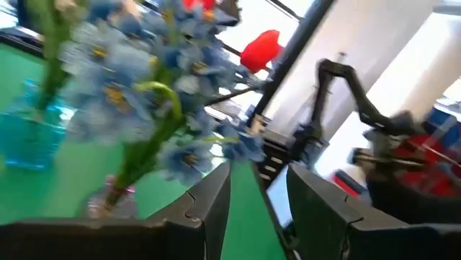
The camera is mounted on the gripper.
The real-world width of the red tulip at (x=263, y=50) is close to 2.3 centimeters.
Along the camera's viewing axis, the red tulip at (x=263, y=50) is 20.3 centimeters out.
